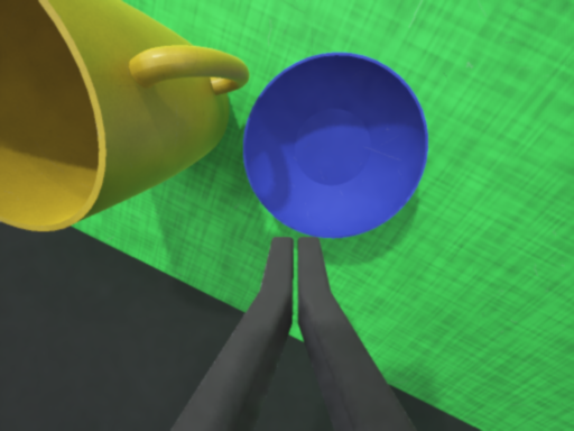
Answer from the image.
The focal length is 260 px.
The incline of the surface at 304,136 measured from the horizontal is 0°.
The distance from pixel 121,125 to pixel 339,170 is 0.13m.
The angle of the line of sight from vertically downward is 26°.
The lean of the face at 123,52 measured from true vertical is 1°.
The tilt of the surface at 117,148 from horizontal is 90°.
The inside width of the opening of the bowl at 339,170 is 0.10m.
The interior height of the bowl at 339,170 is 0.03m.
